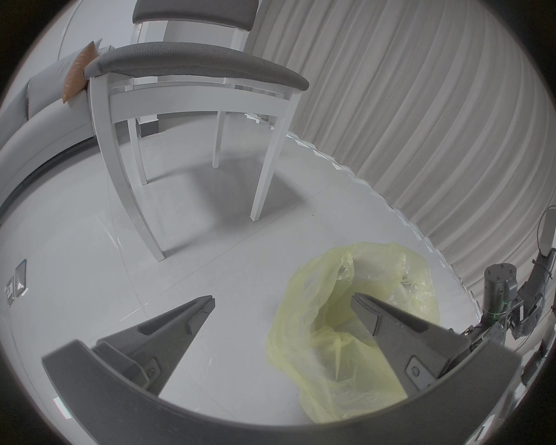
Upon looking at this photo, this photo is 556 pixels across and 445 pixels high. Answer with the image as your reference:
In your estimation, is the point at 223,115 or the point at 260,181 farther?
the point at 223,115

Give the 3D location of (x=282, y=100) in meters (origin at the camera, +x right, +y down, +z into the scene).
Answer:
(0.009, -0.248, 0.251)

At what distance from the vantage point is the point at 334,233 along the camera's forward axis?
0.636 m

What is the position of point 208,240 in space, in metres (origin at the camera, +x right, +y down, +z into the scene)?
(-0.217, 0.053, 0.437)

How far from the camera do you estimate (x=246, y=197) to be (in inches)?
24.12

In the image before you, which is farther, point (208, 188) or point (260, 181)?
point (208, 188)

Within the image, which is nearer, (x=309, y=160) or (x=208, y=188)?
(x=208, y=188)

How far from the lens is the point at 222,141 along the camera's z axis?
2.981ft

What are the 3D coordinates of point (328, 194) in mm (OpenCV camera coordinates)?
(291, -164, 841)

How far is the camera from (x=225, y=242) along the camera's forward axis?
451 mm

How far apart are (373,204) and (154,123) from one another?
1.641 meters

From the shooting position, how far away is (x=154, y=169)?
1.810ft

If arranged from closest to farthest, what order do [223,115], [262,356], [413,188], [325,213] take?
[262,356], [223,115], [325,213], [413,188]

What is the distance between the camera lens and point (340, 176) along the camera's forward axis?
1118 mm

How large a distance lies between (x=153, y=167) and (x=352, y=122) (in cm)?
144.9

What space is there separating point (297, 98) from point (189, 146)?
0.781 meters

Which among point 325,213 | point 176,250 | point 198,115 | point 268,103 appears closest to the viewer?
point 268,103

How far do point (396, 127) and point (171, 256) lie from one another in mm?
1522

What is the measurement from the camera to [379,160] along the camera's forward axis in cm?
104.4

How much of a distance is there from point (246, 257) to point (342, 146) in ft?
4.180

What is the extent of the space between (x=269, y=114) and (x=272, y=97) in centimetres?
3.4

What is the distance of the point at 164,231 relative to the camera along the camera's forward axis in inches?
15.74

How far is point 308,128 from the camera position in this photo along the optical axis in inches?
49.84
